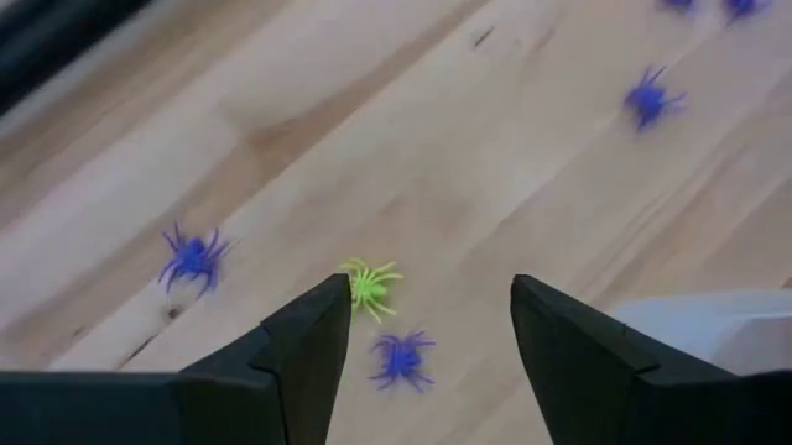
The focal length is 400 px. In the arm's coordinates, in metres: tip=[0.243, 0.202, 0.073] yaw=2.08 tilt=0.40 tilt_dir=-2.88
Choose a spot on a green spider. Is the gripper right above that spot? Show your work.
Green spider: pixel (369, 279)
Going straight down, the gripper lands at: (402, 272)
Error right in the image ≈ -0.016 m
Error up in the image ≈ -0.004 m
Image right, in the arm's axes = (cos(yaw), sin(yaw)) = (cos(2.08), sin(2.08)) = (-0.487, 0.873)
Image up, in the arm's axes = (-sin(yaw), cos(yaw)) = (-0.873, -0.487)
Move = error right × image right + error up × image up = -0.016 × (-0.487, 0.873) + (-0.004) × (-0.873, -0.487) = (0.011, -0.012) m
Target = tip + move = (0.243, 0.202) + (0.011, -0.012) = (0.254, 0.190) m
Length of the move = √(0.011² + (-0.012)²) = 0.016 m
Lined up (within 0.02 m)? 0.016 < 0.02, so yes
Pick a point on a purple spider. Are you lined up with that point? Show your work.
Purple spider: pixel (193, 261)
Going straight down, the gripper lands at: (402, 272)
Error right in the image ≈ -0.094 m
Error up in the image ≈ 0.006 m
Image right, in the arm's axes = (cos(yaw), sin(yaw)) = (cos(2.08), sin(2.08)) = (-0.487, 0.873)
Image up, in the arm's axes = (-sin(yaw), cos(yaw)) = (-0.873, -0.487)
Move = error right × image right + error up × image up = -0.094 × (-0.487, 0.873) + 0.006 × (-0.873, -0.487) = (0.041, -0.085) m
Target = tip + move = (0.243, 0.202) + (0.041, -0.085) = (0.284, 0.117) m
Length of the move = √(0.041² + (-0.085)²) = 0.094 m
Lined up (within 0.02 m)? 0.094 ≥ 0.02, so no
